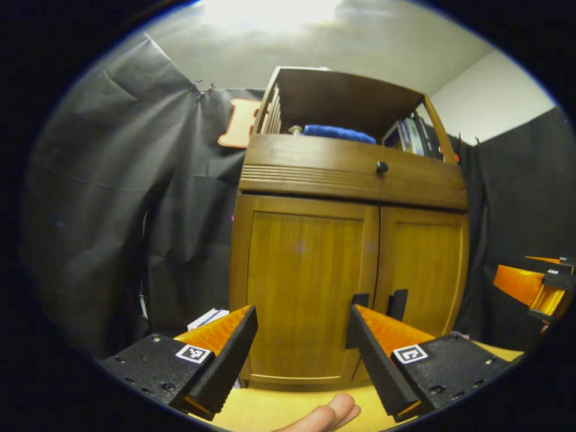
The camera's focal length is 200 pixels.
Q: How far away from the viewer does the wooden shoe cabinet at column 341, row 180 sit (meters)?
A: 0.344 m
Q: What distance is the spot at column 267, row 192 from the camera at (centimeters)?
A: 35.0 cm
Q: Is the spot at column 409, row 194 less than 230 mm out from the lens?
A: no
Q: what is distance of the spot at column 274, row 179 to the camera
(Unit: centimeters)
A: 34.8 cm
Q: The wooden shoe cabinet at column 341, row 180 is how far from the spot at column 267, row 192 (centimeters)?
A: 14.0 cm
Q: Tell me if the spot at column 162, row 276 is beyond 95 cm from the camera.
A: no
